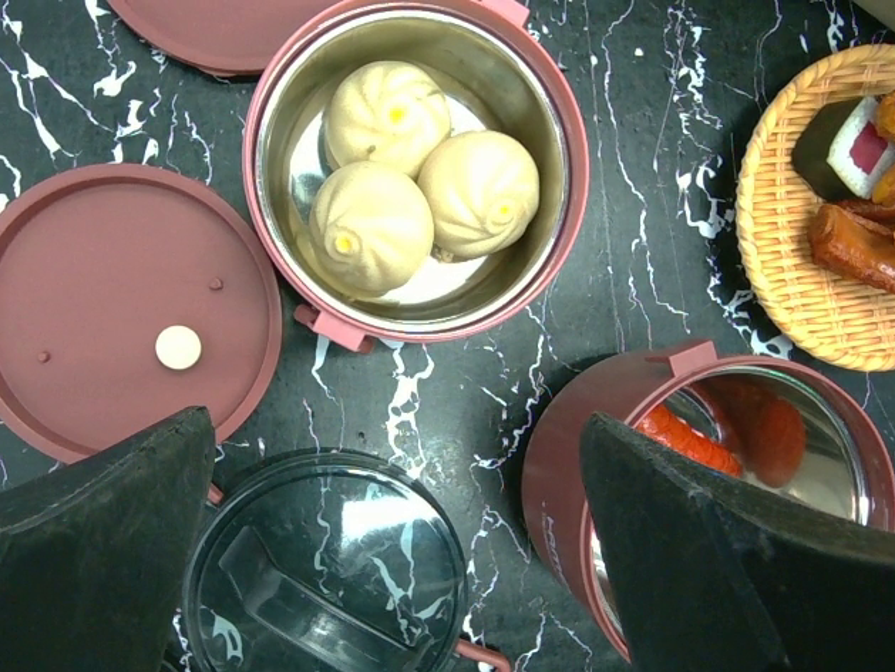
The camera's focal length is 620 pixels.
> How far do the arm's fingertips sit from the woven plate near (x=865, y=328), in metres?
0.332 m away.
